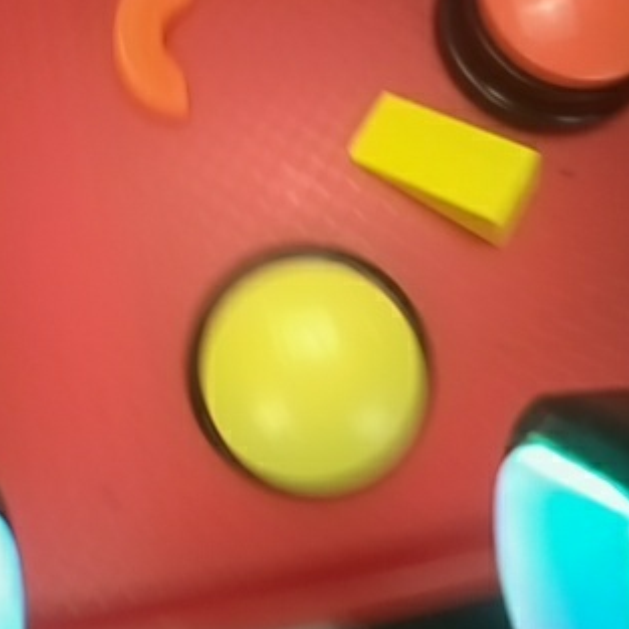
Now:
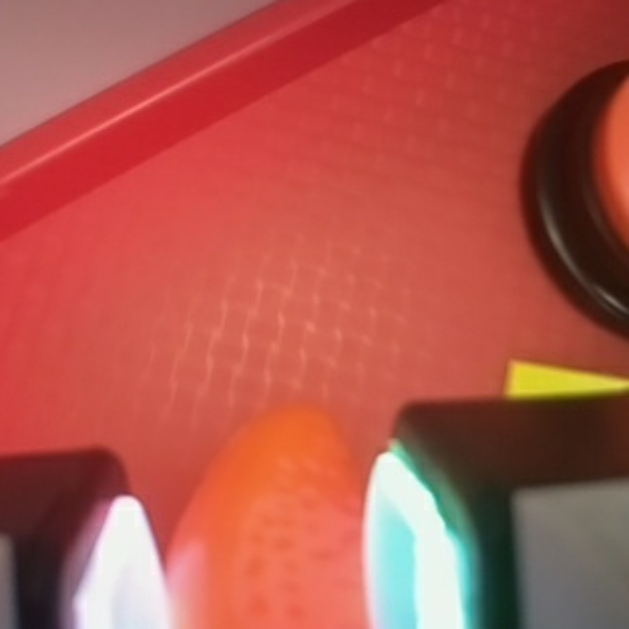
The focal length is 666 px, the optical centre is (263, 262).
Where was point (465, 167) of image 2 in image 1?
out of view
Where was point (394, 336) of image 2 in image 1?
[312, 55]
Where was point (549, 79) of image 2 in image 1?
out of view
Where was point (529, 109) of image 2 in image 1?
out of view
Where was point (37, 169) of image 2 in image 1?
out of view
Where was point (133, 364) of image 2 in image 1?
[132, 18]
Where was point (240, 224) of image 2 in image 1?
out of view
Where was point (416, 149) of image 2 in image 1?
out of view
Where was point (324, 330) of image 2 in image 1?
[265, 36]
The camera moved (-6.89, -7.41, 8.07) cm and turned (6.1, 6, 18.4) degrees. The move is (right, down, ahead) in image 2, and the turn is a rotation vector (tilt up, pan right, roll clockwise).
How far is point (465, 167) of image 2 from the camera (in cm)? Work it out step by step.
Match in image 1: out of view, so can't triangulate
Depth ≈ 20.3 cm
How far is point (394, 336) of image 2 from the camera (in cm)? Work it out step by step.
Match in image 1: (312, 55)
Lens distortion: small
With the camera's turn undone = (312, 55) rotated by (-6.1, -6, -18.4) degrees = (188, 135)
Disparity in x = 188 - 394 = -206 px
Pixels from centre = 188 - 263 = -75 px
Depth = (focal length × move right - pixels from centre × move ahead) / disparity = (666 × (-6.89) - (-75) × 8.07) / (-206) = (-4588.74 - (-605.25)) / (-206) = -3983.49 / (-206) = 19.3 cm
